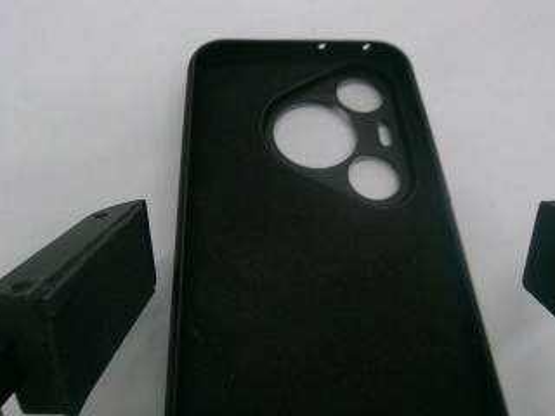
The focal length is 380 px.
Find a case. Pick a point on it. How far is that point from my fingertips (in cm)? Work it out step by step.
Where the fingertips would meet: at (332, 214), depth ~ 11.2 cm
Case: at (313, 286), depth ~ 10.8 cm
Ahead = object depth - fingertip depth = 10.8 - 11.2 = -0.4 cm
Right of the fingertips ~ -0.6 cm
Down from the fingertips ~ 2.0 cm
Total distance = sqrt(ahead**2 + right**2 + down**2) = sqrt((-0.4)**2 + (-0.6)**2 + 2.0**2) = 2.1 cm
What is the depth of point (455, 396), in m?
0.097
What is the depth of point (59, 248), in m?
0.066
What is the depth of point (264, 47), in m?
0.141
